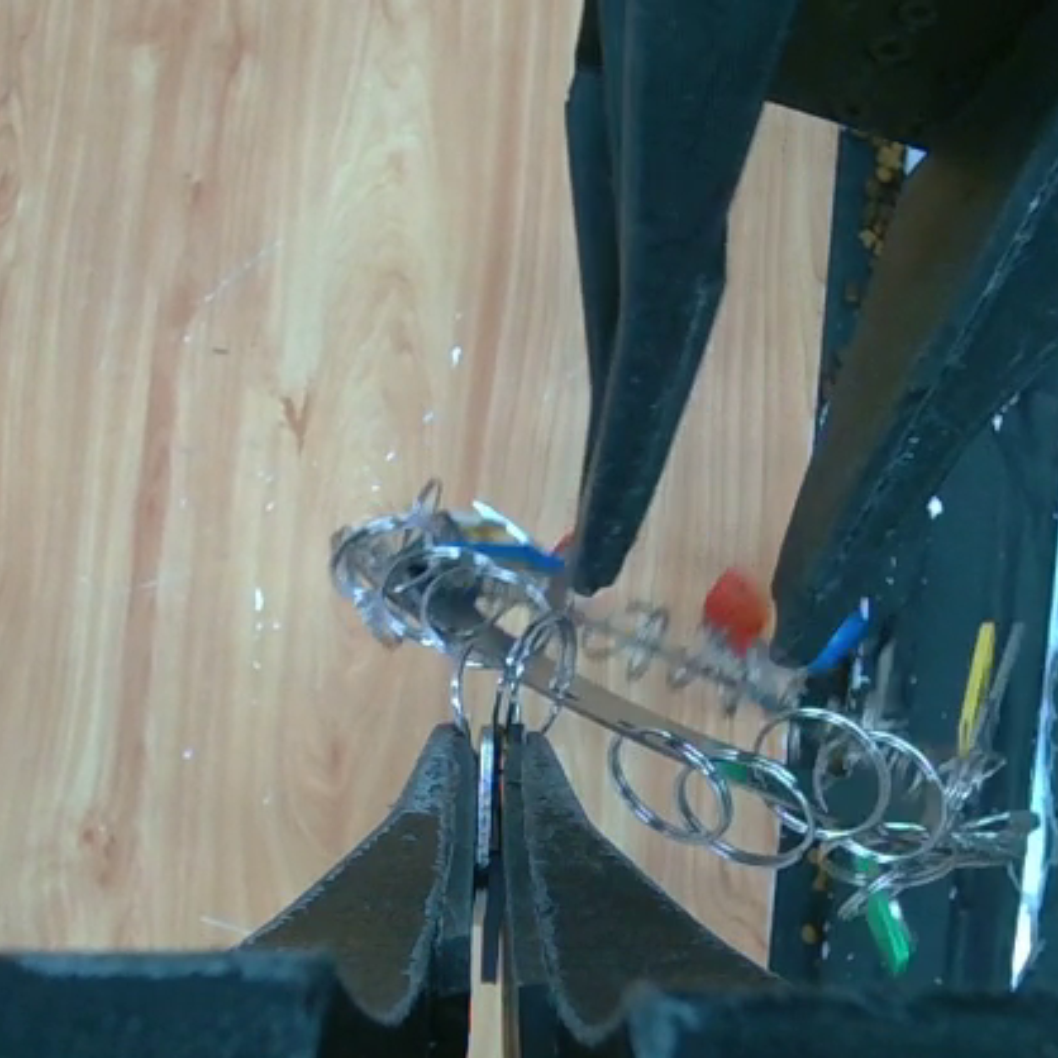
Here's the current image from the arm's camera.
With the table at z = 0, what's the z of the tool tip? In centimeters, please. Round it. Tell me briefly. The tips are 26 cm up.
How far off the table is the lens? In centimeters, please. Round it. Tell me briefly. The camera is at 40 cm.
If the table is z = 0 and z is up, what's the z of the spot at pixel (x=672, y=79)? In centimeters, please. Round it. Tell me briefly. It's 30 cm up.
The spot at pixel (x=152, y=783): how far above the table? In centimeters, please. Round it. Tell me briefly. It's 0 cm up.
